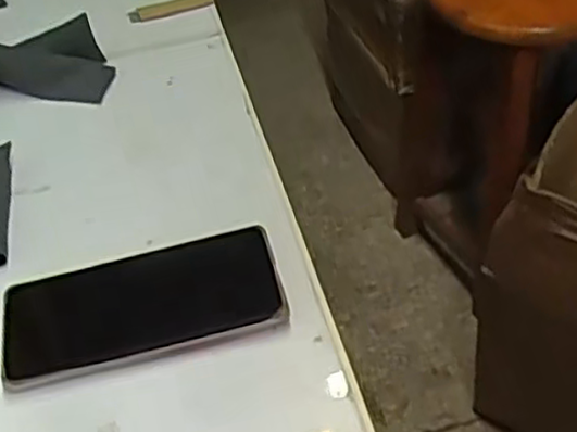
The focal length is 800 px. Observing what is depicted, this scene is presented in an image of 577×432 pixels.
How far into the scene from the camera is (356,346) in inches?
53.55

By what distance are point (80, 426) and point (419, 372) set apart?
964 mm

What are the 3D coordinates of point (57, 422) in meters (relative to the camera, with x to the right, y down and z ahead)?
(-0.123, 0.110, 0.424)

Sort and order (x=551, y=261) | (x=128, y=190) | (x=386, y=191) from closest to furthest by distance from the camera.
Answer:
(x=128, y=190) → (x=551, y=261) → (x=386, y=191)

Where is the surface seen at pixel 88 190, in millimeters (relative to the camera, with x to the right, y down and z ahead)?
(-137, -18, 547)

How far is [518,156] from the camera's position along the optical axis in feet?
3.94

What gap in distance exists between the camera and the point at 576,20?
3.468ft

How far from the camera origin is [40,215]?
0.53 meters

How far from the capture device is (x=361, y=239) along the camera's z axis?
1.52 m

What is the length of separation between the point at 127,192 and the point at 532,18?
710 mm

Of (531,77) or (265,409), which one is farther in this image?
(531,77)

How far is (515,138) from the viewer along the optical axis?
119.3 cm

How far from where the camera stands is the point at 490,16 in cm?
104.7

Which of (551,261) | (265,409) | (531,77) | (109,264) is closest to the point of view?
(265,409)

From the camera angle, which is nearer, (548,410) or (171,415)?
(171,415)

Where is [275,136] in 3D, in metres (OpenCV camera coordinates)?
(-0.030, -0.181, 1.801)

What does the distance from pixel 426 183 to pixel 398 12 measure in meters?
0.41

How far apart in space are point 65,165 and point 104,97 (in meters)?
0.09

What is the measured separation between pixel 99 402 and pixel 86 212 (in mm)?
147

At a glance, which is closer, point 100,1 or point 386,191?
point 100,1

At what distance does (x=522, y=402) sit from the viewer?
47.96 inches

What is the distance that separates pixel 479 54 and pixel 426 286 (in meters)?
0.42

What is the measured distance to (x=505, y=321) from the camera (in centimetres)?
120.5
